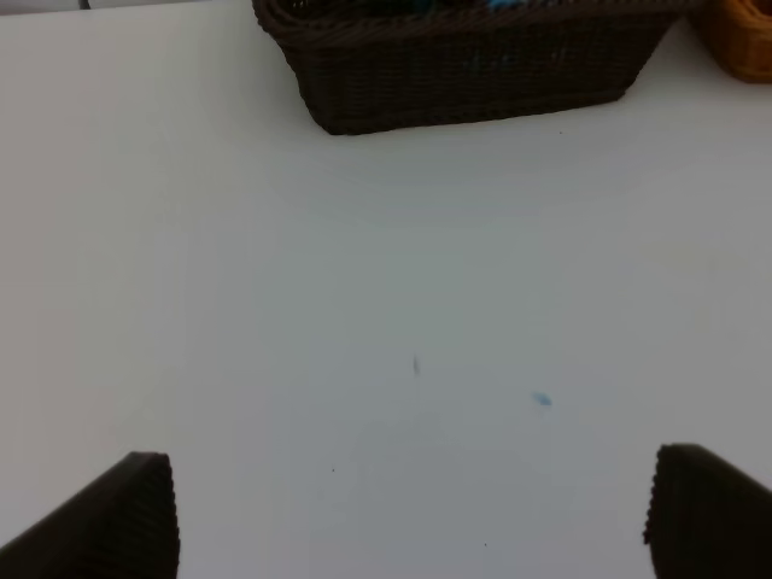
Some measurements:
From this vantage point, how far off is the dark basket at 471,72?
0.513 m
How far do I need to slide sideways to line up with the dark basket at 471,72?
right 0.054 m
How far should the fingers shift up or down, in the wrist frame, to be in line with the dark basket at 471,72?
up 0.017 m
